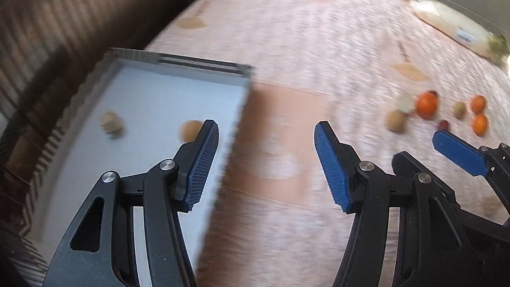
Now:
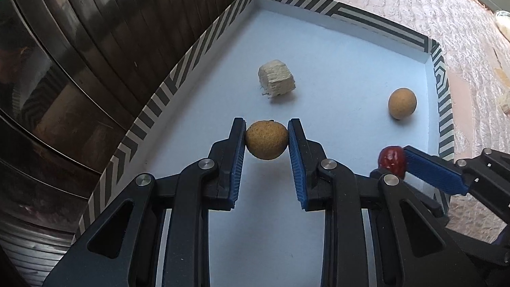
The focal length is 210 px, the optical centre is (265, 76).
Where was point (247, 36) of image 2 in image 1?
[110, 90]
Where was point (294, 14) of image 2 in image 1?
[142, 66]
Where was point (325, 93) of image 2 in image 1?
[144, 129]
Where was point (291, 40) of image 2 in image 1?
[134, 90]
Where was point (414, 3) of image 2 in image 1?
[280, 21]
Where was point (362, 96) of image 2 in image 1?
[171, 129]
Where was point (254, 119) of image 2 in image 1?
[103, 149]
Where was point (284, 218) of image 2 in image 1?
hidden
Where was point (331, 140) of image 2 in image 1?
[141, 163]
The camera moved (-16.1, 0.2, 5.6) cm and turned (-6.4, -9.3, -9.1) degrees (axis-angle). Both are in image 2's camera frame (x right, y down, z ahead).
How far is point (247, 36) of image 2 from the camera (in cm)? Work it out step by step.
Match in image 1: (110, 90)
Lens distortion: too large to triangulate
Depth ~ 21.7 cm
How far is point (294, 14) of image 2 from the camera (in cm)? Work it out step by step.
Match in image 1: (142, 66)
Lens distortion: too large to triangulate
Depth ~ 23.1 cm
